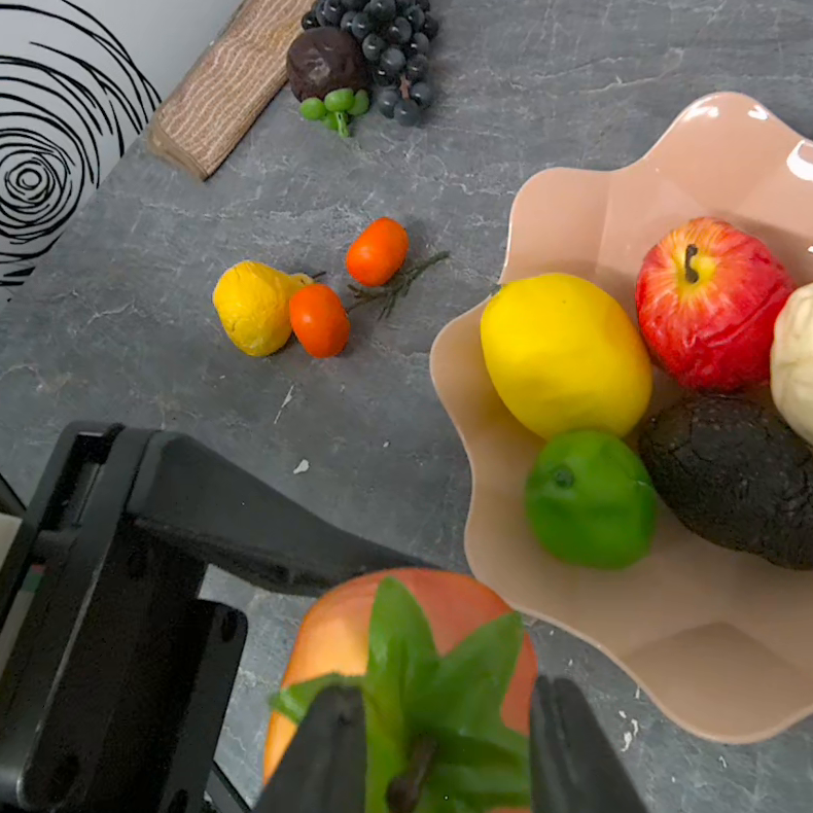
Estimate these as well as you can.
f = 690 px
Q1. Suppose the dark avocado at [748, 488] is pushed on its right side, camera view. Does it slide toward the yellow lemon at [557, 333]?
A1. Yes.

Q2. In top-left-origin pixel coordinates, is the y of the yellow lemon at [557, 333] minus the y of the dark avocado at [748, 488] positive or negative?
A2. Negative.

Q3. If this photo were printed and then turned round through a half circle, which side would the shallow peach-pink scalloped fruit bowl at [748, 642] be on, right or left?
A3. Left.

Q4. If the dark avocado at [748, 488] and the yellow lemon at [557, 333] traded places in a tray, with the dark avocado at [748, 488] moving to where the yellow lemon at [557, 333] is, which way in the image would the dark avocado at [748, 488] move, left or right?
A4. Left.

